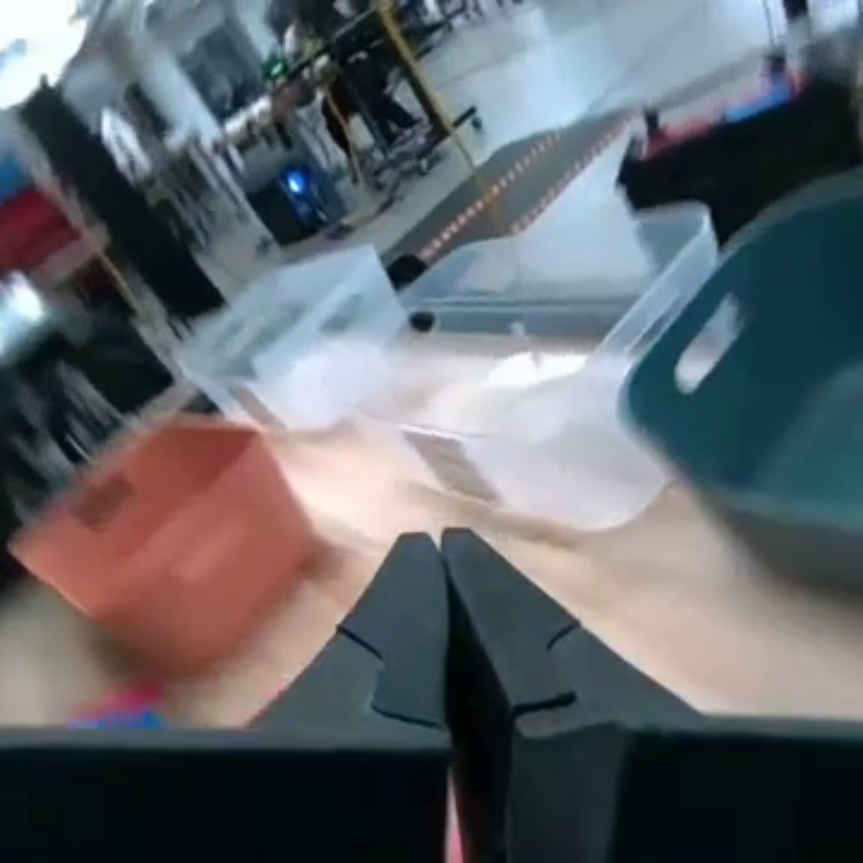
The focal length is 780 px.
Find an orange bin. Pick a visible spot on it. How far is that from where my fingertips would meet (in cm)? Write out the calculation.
Where the fingertips would meet: pixel (420, 567), depth ≈ 10.9 cm
Orange bin: pixel (173, 542), depth ≈ 40.2 cm
Ahead = object depth - fingertip depth = 40.2 - 10.9 = 29.3 cm
Right of the fingertips ≈ -9.9 cm
Down from the fingertips ≈ 3.7 cm
Total distance = √(ahead² + right² + down²) = √(29.3² + (-9.9)² + 3.7²) = 31.1 cm
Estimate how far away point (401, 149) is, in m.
4.37
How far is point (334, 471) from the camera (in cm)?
54.3
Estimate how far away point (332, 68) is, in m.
4.15
